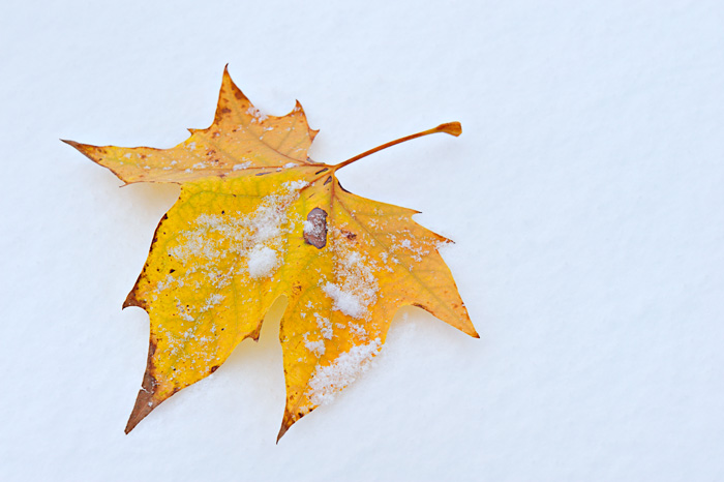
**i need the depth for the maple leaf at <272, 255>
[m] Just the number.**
0.283

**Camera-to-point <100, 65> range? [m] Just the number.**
0.337

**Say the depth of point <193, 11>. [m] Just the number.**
0.344

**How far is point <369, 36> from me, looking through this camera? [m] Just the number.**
0.340

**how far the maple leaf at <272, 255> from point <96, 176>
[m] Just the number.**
0.088

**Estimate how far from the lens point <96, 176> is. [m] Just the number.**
0.320

